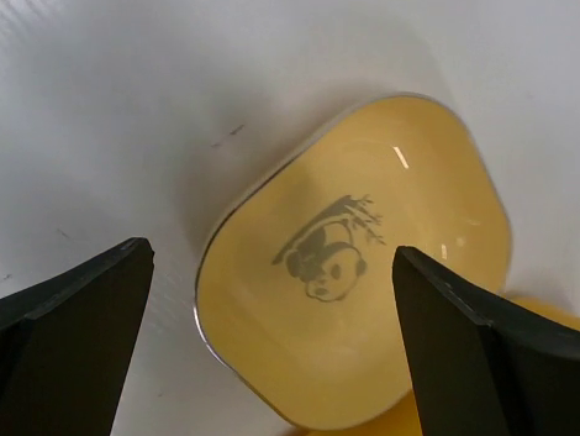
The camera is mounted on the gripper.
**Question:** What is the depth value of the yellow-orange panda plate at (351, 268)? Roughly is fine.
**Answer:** 249 millimeters, roughly.

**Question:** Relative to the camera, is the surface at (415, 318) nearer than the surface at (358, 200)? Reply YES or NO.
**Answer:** YES

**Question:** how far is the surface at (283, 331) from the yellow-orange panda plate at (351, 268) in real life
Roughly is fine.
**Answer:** That's roughly 47 millimeters.

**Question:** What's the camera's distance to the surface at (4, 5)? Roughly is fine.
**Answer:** 156 millimeters or so.

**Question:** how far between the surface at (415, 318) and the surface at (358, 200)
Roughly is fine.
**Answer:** 118 millimeters

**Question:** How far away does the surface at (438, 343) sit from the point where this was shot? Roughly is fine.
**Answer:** It's 104 millimeters away.

